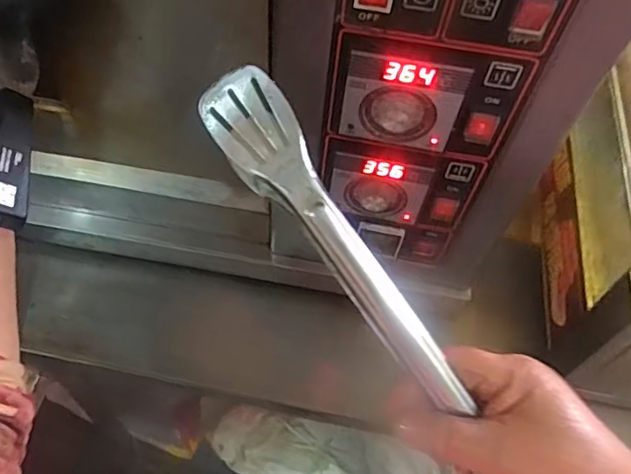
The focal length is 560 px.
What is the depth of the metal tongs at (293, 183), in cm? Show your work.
Endpoints: (228, 73), (459, 415)
Physical span ≈ 22.9 cm
Apparent span = sqrt((459 - 228)^2 + (415 - 73)^2) = 413 px
Depth = focal length * physical span / apparent span = 560 * 22.9 / 413 = 31.1 cm
